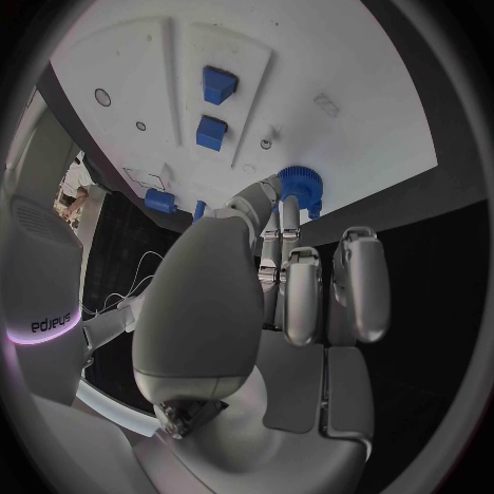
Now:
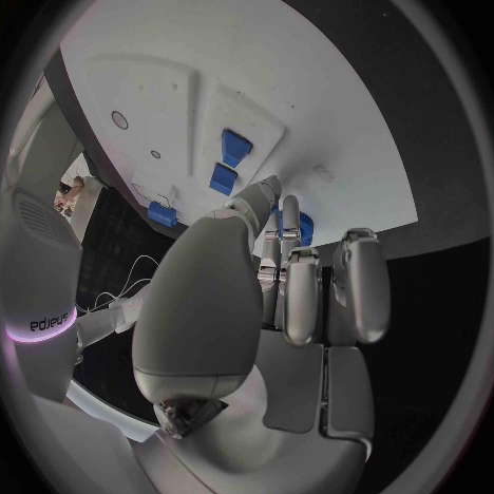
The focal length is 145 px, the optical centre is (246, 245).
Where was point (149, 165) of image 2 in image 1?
[137, 143]
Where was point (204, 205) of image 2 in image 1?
[199, 181]
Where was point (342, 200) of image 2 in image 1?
[353, 143]
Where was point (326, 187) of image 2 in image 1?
[332, 126]
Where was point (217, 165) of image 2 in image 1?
[204, 117]
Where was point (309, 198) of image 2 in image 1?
[314, 147]
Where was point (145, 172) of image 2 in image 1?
[135, 154]
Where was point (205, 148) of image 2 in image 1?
[187, 99]
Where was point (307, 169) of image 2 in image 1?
[307, 104]
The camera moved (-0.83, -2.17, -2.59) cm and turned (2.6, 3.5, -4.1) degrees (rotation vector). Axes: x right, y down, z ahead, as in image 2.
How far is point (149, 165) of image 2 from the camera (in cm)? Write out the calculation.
Match in image 1: (137, 143)
Lens distortion: too large to triangulate
Estimated depth ≈ 15.6 cm
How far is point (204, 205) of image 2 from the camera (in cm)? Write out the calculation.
Match in image 1: (199, 181)
Lens distortion: too large to triangulate
Estimated depth ≈ 23.2 cm
